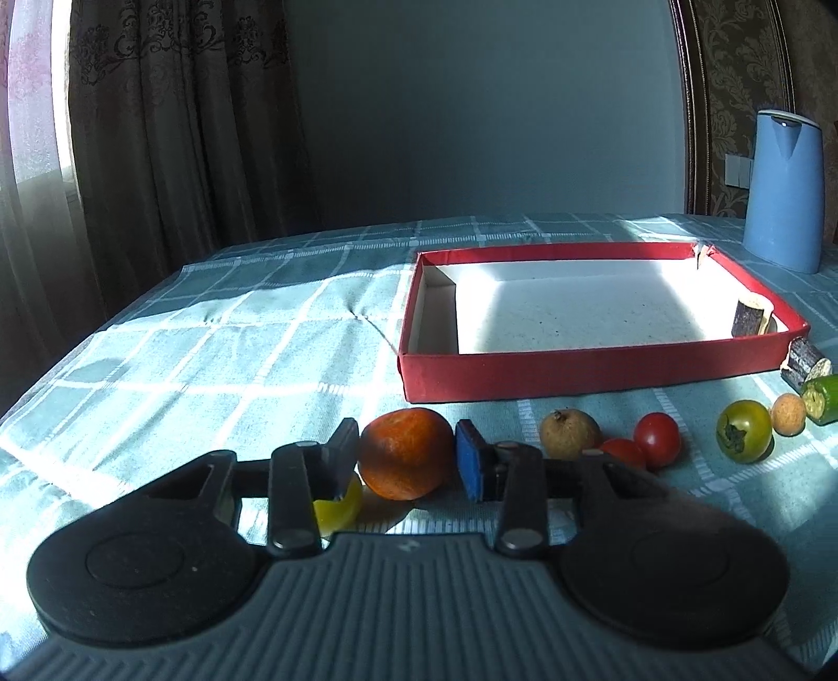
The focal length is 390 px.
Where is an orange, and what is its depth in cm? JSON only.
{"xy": [406, 459], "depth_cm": 13.5}
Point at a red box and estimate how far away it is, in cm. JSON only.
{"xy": [490, 327], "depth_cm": 29.6}
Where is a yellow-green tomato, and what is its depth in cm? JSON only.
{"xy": [335, 516], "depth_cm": 13.5}
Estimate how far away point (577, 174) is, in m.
1.019
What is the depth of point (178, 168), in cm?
73.7
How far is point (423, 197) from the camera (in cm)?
120.8
